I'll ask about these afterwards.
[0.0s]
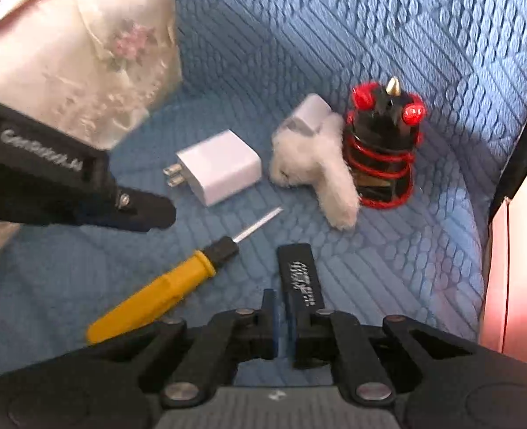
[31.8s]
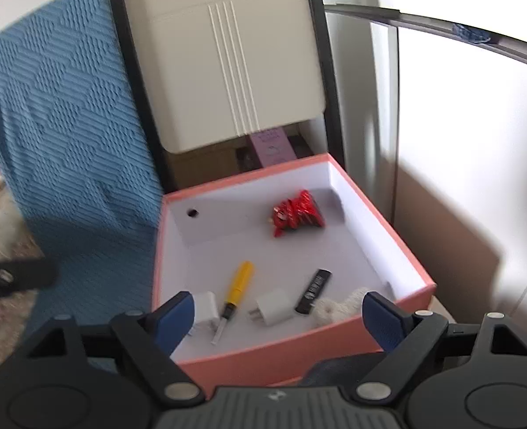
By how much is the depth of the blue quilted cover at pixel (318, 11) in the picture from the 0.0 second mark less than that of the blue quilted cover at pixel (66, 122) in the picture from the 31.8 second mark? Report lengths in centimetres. 27.8
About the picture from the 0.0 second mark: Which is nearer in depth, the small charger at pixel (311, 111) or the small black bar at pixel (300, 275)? small black bar
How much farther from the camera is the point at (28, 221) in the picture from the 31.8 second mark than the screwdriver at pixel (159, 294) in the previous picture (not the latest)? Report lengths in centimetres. 40.3
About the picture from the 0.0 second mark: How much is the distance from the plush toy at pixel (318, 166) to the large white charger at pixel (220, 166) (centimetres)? 7.4
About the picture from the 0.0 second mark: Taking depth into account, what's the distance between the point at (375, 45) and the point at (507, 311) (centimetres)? 22.4
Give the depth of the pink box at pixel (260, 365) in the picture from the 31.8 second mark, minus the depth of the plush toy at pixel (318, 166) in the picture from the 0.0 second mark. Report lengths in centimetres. 6.4
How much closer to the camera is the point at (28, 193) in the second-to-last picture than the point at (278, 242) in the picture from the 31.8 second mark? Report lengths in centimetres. 49.5
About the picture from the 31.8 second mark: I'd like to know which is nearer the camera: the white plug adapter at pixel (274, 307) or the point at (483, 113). point at (483, 113)
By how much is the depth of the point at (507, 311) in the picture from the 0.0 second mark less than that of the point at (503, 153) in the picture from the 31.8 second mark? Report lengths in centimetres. 16.7
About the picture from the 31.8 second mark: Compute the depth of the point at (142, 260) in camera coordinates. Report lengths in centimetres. 61.7
